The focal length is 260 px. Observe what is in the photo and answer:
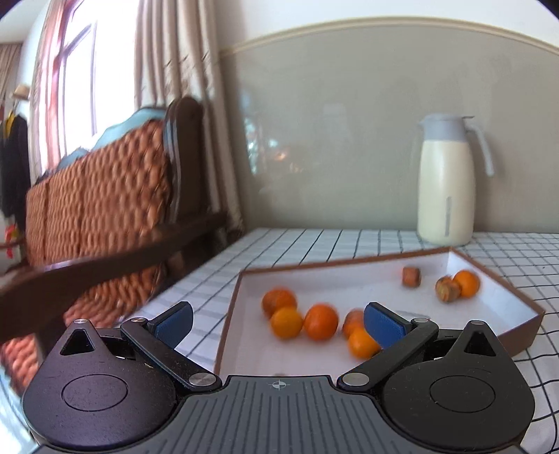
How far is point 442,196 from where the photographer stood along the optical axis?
432 millimetres

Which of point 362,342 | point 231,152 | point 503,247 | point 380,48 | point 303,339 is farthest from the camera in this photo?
point 231,152

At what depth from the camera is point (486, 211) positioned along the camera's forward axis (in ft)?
1.674

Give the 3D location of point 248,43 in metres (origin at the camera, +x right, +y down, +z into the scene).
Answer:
(-0.088, -0.567, 0.591)

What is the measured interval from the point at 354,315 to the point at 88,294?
0.945 m

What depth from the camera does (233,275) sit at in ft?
1.495

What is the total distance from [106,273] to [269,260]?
11.86 inches

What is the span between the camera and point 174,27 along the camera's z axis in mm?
569

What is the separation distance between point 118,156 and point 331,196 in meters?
0.634

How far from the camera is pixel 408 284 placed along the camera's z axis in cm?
33.1

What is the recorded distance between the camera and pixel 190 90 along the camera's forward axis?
2.082ft

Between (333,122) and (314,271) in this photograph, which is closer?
(314,271)

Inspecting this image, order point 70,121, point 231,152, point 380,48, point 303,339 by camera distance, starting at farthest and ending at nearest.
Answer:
point 70,121
point 231,152
point 380,48
point 303,339

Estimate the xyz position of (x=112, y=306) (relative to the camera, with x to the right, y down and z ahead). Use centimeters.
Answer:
(-51.7, 20.2, 67.5)

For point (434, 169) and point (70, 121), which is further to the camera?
point (70, 121)

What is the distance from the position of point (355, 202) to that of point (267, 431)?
64.5cm

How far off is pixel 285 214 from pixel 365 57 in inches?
19.05

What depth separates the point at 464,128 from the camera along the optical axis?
1.282 ft

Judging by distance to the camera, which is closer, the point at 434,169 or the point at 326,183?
the point at 434,169

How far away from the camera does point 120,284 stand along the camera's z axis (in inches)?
26.14

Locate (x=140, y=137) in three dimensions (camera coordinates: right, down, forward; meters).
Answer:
(-0.385, -0.286, 0.612)

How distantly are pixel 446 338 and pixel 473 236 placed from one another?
558mm

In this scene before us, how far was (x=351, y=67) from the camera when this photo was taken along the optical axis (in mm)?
533
